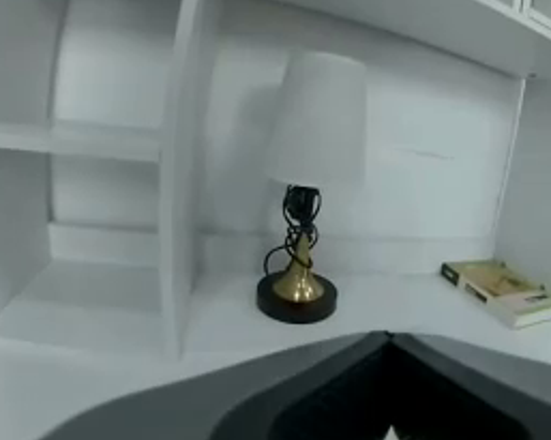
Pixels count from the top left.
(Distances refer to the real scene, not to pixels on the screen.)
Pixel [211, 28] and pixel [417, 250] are 573 millimetres apart.
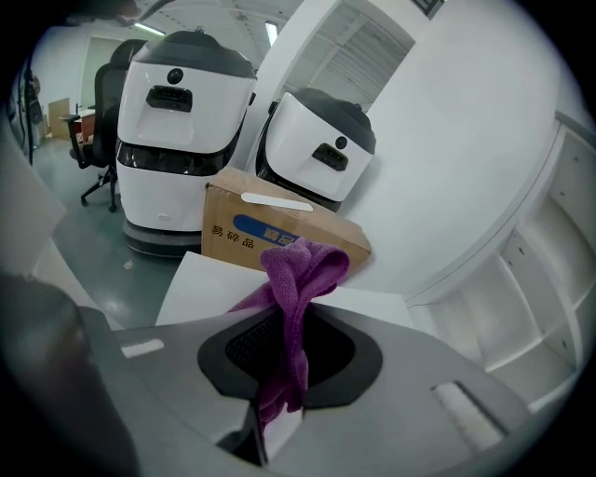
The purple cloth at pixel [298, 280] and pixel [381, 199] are 726 millimetres apart.
